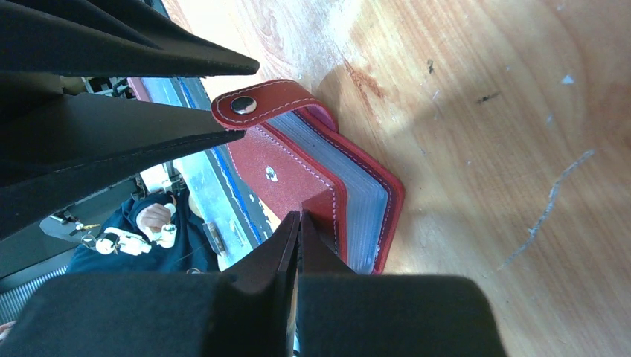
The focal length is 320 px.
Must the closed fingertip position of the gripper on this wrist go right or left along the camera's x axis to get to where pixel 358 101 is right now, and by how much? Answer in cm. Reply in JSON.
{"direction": "right", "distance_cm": 2.3}

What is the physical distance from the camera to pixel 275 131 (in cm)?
13.8

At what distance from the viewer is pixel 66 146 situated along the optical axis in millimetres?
99

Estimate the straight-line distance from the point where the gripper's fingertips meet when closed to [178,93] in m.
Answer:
0.334

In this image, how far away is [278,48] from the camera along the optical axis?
0.158 meters

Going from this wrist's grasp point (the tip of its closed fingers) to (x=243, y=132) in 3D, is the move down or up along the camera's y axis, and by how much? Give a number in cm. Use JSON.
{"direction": "up", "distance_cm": 3.8}

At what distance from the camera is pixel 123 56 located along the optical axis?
0.089m

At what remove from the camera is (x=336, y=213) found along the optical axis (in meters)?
0.116

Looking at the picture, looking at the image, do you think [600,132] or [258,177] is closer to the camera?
[600,132]

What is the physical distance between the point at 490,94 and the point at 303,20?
3.33 inches

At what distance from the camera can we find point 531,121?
2.90 inches

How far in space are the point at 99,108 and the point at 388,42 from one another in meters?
0.110

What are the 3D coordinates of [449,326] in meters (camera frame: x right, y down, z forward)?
(0.013, 0.014, 0.030)

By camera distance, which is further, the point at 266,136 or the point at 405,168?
the point at 266,136

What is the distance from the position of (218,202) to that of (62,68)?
1.393ft

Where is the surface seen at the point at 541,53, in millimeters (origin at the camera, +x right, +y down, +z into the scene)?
(48, -26, 67)

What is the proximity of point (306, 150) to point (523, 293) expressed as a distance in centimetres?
8.6

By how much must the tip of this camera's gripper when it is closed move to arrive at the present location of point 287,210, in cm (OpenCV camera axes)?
(-0.7, -0.3, 1.0)

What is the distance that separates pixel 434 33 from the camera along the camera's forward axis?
8.5 centimetres

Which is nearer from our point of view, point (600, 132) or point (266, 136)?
point (600, 132)

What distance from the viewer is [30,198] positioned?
91mm

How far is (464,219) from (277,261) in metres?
0.060

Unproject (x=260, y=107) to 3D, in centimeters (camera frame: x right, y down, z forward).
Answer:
(-1.9, -2.6, 11.9)

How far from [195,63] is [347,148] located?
6.6cm

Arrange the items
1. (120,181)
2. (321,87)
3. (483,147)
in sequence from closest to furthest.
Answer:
1. (483,147)
2. (120,181)
3. (321,87)

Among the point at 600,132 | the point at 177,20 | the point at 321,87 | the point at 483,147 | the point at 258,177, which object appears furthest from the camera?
the point at 177,20

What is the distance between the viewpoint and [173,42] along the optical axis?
110 mm
